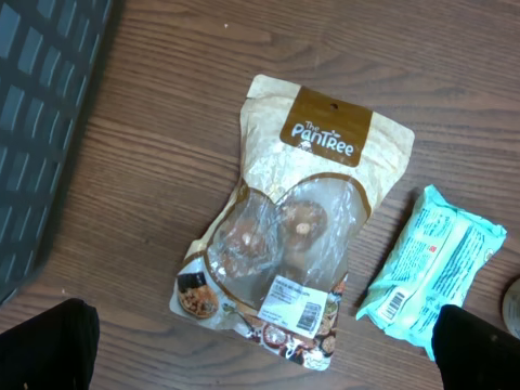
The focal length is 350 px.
Q: Which side should the gripper move toward to decrease its distance from the white sticker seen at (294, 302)?
A: right
Q: So in this frame, is the gripper off to the left or the right of the grey basket seen at (7, 52)?
A: right
Q: When the green packet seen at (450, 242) is moved to the grey basket seen at (7, 52), does it go right or left in the photo?
A: left
Q: Should the grey basket seen at (7, 52) go down or up in the frame in order to reach the green packet?
A: down
Q: to bring the grey basket seen at (7, 52) to the white sticker, closer to camera or farther from camera?
A: farther
